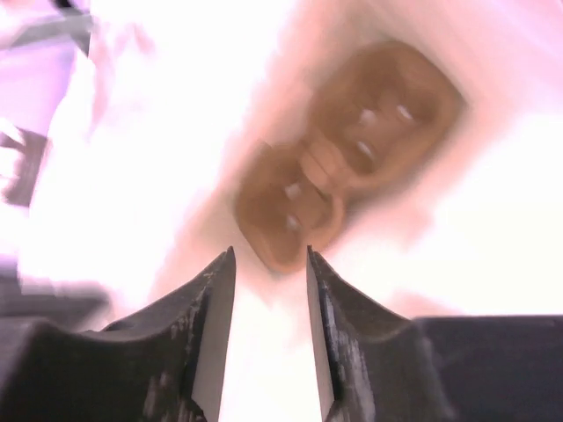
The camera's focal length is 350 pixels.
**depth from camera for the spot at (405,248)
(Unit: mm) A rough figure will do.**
309

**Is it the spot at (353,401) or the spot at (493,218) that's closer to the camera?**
spot at (353,401)

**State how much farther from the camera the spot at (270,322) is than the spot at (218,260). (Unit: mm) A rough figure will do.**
240

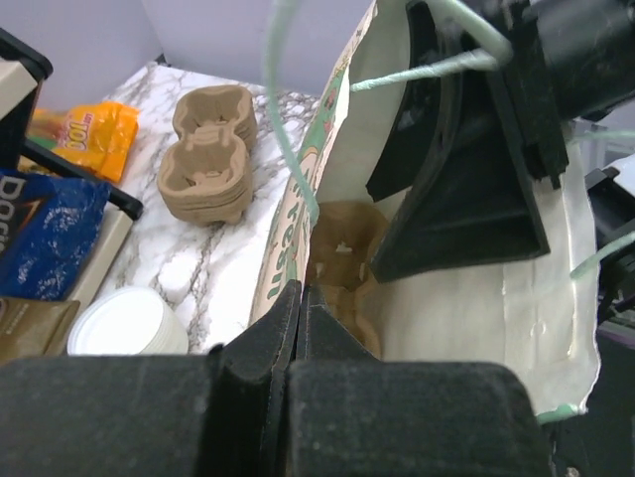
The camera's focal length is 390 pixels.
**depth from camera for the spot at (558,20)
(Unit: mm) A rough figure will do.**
156

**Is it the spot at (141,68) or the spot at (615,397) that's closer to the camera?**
spot at (615,397)

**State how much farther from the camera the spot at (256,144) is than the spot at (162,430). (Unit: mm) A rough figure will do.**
582

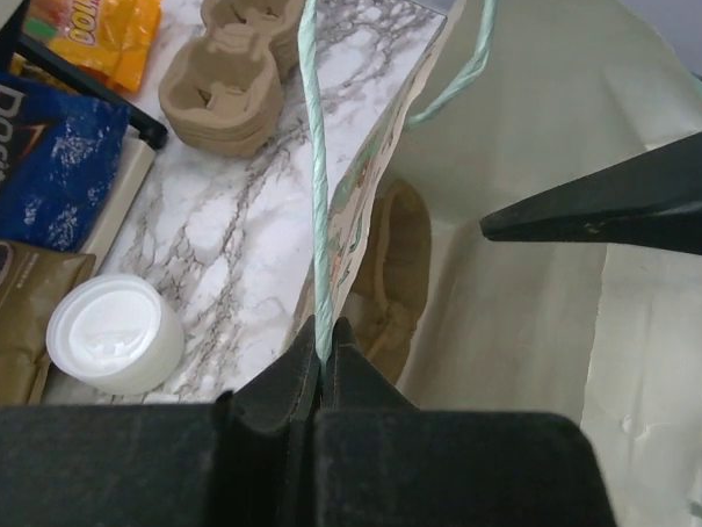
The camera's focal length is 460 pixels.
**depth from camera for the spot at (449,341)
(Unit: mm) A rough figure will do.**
363

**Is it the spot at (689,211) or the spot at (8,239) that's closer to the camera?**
spot at (689,211)

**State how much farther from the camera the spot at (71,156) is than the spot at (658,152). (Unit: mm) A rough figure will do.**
301

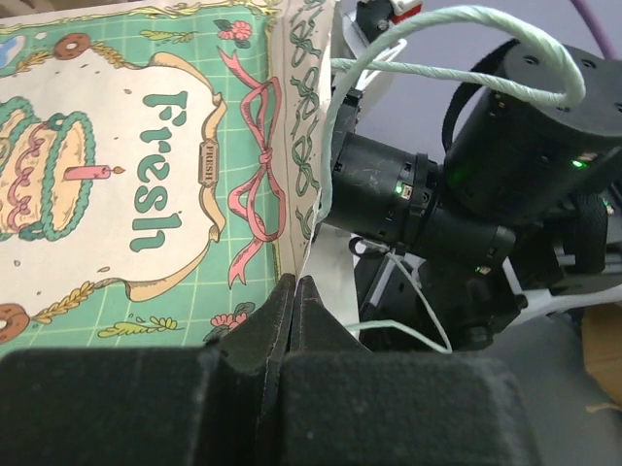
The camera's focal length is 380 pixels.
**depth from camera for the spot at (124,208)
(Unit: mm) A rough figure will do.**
177

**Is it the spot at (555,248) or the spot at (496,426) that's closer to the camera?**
spot at (496,426)

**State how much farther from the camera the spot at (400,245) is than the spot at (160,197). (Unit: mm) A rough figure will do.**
37

